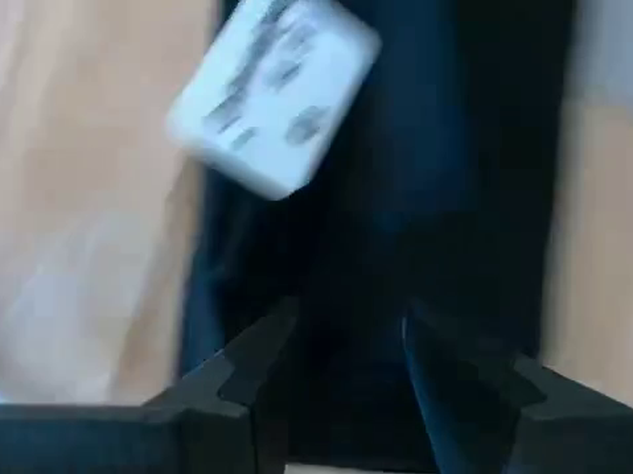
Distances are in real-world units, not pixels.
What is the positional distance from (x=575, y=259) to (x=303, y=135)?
0.344 ft

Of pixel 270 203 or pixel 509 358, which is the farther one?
pixel 270 203

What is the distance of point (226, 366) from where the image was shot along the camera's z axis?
6.7 centimetres

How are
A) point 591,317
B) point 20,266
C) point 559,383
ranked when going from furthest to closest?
point 591,317, point 20,266, point 559,383

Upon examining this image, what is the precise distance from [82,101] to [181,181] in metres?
0.037

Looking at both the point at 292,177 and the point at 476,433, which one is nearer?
the point at 476,433

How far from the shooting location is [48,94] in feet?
0.408

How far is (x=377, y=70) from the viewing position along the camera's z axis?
132 mm

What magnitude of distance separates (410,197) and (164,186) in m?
0.076

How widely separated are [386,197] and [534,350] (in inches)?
2.96

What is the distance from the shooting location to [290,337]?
0.082 m

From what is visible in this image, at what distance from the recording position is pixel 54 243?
0.414ft

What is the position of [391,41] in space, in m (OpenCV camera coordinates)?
(0.023, -0.060, 0.132)

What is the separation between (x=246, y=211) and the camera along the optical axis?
0.129 meters

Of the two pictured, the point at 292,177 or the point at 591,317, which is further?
the point at 591,317

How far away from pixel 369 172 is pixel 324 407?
0.247ft

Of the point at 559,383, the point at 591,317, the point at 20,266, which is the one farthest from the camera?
the point at 591,317

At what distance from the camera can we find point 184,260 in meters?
0.132

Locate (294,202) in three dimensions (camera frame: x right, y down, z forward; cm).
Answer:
(-0.7, -1.0, 13.0)

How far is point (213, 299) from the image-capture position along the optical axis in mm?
130

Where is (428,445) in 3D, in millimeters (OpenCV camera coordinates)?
(37, 69, 141)

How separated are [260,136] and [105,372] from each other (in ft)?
0.285

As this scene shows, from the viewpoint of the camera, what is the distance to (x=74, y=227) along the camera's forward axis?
0.416ft
